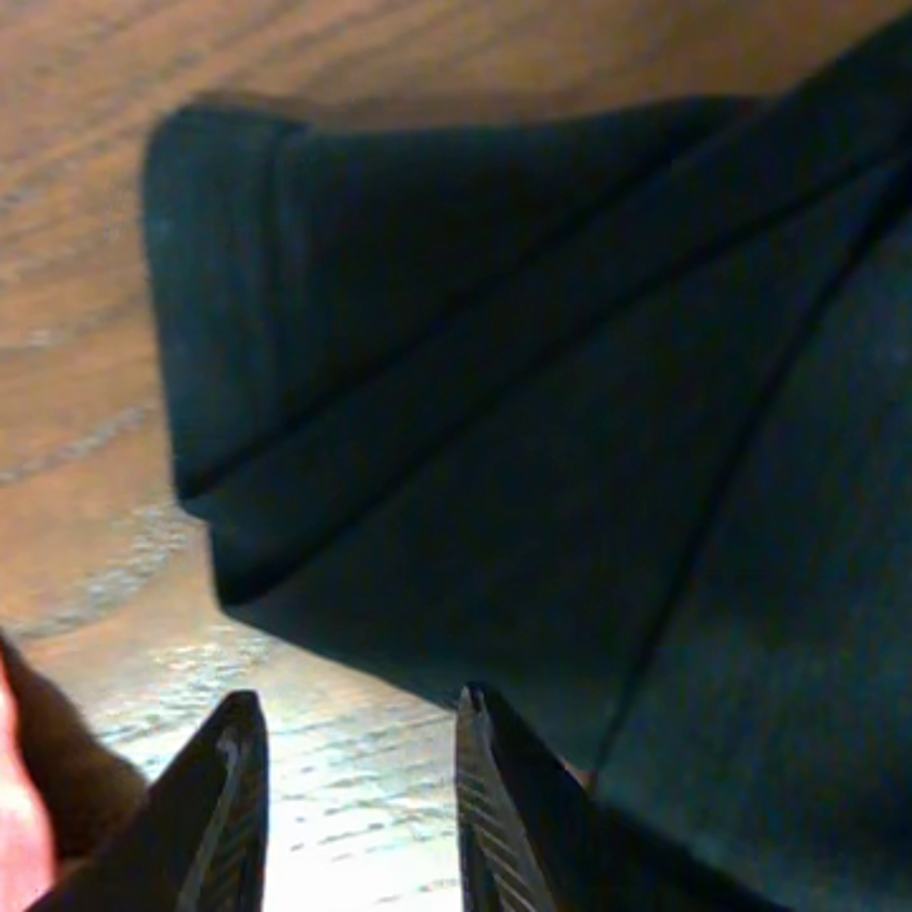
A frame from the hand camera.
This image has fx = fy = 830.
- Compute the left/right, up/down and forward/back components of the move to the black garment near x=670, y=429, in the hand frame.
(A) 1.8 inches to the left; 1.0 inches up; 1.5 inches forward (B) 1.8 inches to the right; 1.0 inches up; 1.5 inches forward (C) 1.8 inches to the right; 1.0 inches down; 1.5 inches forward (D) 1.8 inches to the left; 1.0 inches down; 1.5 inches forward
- B
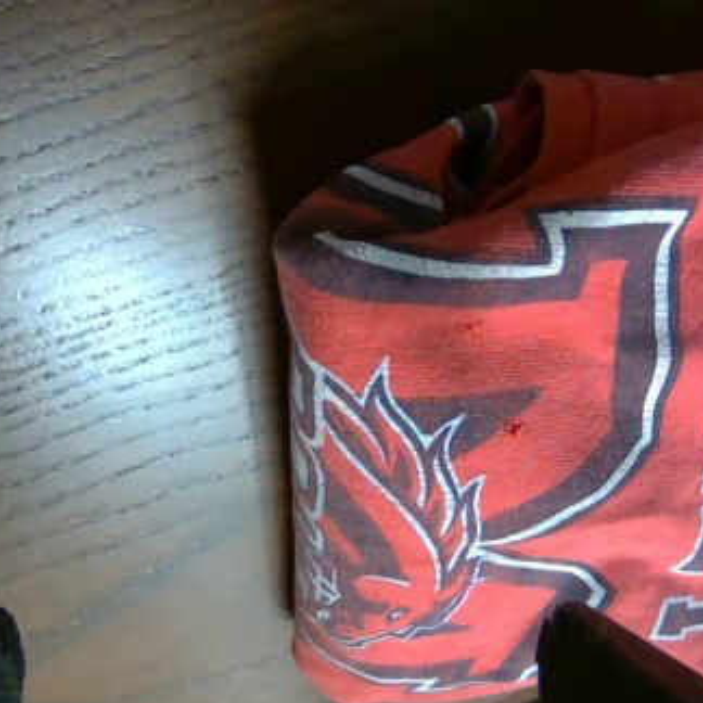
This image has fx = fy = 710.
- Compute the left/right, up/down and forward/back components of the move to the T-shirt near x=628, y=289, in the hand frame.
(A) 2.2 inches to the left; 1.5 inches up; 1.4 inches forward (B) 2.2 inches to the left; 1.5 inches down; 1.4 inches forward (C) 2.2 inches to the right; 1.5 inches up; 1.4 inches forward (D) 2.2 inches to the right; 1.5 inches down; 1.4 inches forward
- C
